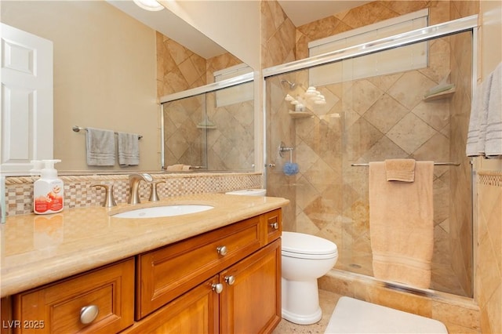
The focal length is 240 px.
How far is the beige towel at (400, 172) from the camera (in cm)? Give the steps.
Edges: (385, 170), (415, 170)
Physical size ≈ 19.9 cm
Apparent size = 415 - 385 = 30 px
Depth = focal length · physical size / apparent size = 240 · 19.9 / 30 = 159.2 cm
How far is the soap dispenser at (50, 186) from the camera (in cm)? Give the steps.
Edges: (48, 159), (48, 214)
Physical size ≈ 17.6 cm
Apparent size = 214 - 159 = 55 px
Depth = focal length · physical size / apparent size = 240 · 17.6 / 55 = 76.8 cm
